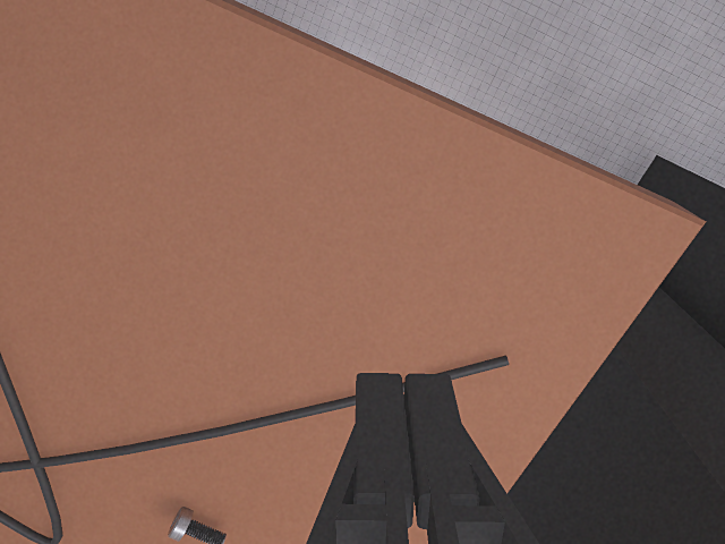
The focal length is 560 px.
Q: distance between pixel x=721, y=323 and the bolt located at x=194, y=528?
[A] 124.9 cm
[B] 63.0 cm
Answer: [B] 63.0 cm
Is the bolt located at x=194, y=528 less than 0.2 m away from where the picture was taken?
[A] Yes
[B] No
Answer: [B] No
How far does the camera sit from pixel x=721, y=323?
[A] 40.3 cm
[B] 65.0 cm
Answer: [B] 65.0 cm
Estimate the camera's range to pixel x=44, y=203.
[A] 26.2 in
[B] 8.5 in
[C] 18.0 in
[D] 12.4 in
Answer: [B] 8.5 in
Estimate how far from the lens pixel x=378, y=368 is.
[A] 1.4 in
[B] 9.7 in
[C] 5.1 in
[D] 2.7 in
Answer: [B] 9.7 in
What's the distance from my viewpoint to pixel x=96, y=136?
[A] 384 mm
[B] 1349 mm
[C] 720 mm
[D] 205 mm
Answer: [D] 205 mm
